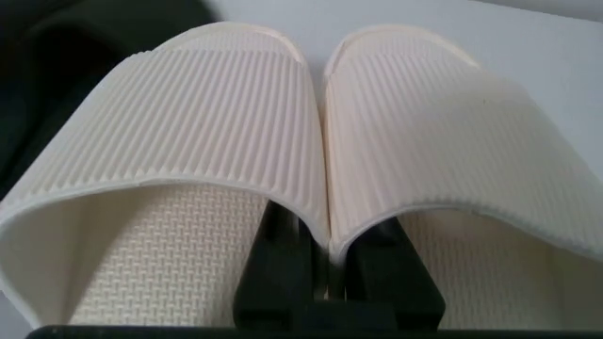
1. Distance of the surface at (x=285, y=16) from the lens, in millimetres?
Roughly 341mm.
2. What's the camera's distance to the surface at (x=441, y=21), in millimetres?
Roughly 309mm.
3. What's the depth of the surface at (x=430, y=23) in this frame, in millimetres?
Roughly 307mm.
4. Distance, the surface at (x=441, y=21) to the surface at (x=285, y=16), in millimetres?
Roughly 164mm.
